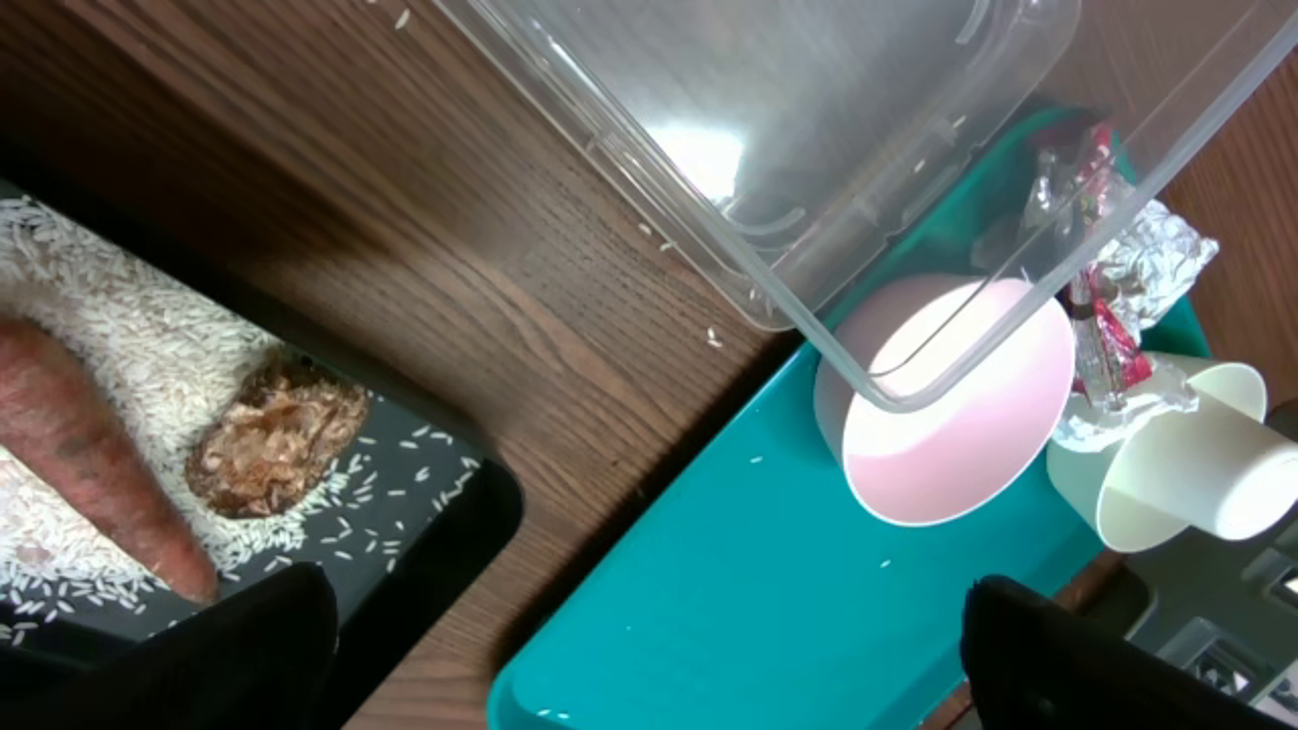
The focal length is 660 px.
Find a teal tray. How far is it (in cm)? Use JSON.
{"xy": [759, 617], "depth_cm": 37.1}
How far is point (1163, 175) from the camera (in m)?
0.193
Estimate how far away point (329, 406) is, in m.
0.223
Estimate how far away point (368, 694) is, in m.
0.260
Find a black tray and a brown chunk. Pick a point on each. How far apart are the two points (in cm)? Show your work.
Black tray: at (394, 605), depth: about 27.4 cm
Brown chunk: at (291, 422), depth: about 21.8 cm
Gap in the image plane: about 8.2 cm
Depth gap = 27.4 - 21.8 = 5.6 cm
Straight-line distance = sqrt(gap in the image plane^2 + depth gap^2) = sqrt(8.2^2 + 5.6^2) = 9.9 cm
